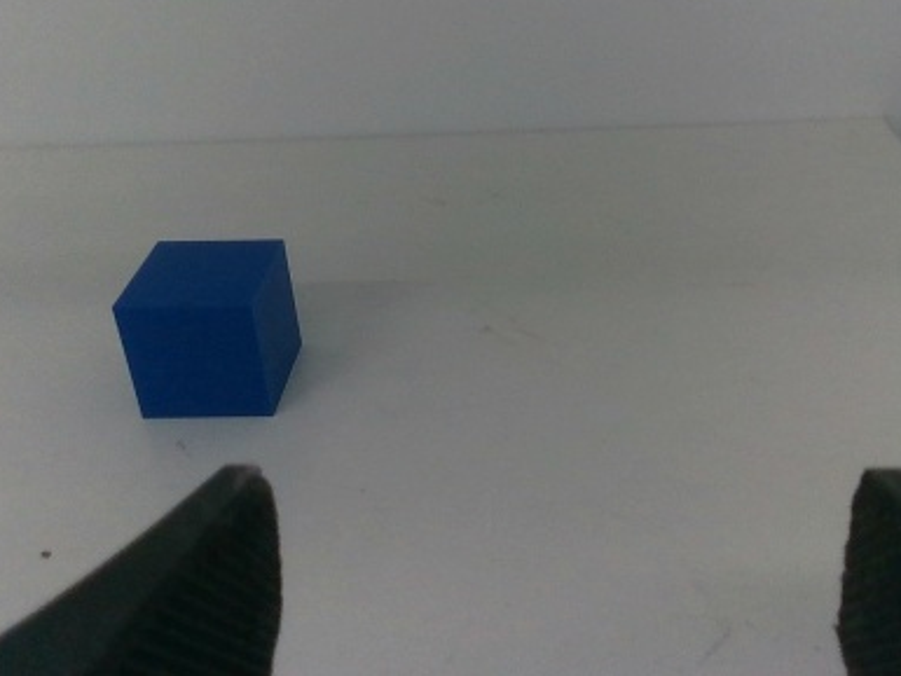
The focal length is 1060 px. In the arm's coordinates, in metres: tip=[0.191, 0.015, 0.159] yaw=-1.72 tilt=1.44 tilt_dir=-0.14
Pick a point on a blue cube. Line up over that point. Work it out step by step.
Blue cube: at (209, 328)
Where the gripper would land: below the picture
Gap right in the picture ≈ -0.120 m
Gap up in the picture ≈ 0.242 m
Picture right, in the arm's axes = (cos(yaw), sin(yaw)) = (cos(-1.72), sin(-1.72)) = (-0.149, -0.989)
Picture up, in the arm's axes = (-sin(yaw), cos(yaw)) = (0.989, -0.149)
Move = gap right × picture right + gap up × picture up = -0.120 × (-0.149, -0.989) + 0.242 × (0.989, -0.149) = (0.257, 0.083) m
New position = tip + move = (0.191, 0.015) + (0.257, 0.083) = (0.448, 0.098) m
Length of the move = √(0.257² + 0.083²) = 0.270 m
Lined up to begin with (within 0.02 m)? 0.270 ≥ 0.02, so no
